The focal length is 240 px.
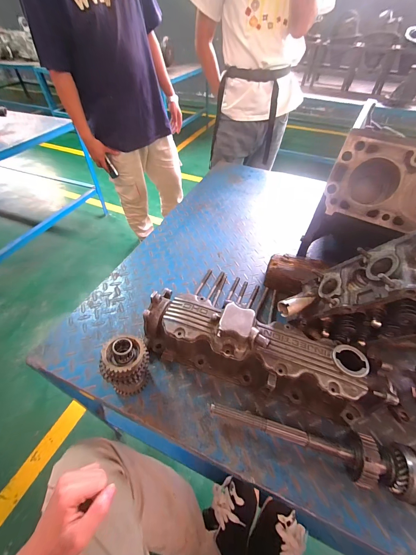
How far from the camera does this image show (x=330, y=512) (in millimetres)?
350

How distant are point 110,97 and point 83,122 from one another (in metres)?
0.163

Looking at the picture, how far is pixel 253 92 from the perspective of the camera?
1022 mm

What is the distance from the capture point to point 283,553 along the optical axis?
57.2 cm

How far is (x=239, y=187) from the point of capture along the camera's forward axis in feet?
3.250

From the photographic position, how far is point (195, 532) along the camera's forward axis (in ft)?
1.875

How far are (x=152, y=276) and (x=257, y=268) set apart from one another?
29.8cm

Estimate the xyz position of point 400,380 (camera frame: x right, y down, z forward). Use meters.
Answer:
(0.384, 0.205, 0.482)

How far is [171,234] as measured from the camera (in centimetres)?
77.2

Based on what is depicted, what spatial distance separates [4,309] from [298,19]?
74.07 inches

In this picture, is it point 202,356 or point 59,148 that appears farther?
point 59,148

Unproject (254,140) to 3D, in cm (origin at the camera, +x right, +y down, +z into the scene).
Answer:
(22.6, -66.4, 116.4)

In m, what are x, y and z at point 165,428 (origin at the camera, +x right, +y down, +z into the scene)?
(-0.072, 0.259, 0.412)

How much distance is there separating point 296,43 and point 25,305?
181.5 centimetres

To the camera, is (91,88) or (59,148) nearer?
(91,88)

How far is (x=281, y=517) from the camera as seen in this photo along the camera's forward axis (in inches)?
23.60

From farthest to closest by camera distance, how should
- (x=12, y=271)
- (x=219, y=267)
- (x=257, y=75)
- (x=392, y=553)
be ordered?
(x=12, y=271) > (x=257, y=75) > (x=219, y=267) > (x=392, y=553)

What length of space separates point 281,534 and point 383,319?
59.8 cm

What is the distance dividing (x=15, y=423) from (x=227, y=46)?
1.923m

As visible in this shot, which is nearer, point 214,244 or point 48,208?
point 214,244

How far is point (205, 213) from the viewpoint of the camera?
2.823 ft

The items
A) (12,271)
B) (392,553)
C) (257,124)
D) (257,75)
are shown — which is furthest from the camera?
(12,271)

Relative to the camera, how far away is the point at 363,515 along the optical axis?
1.149ft
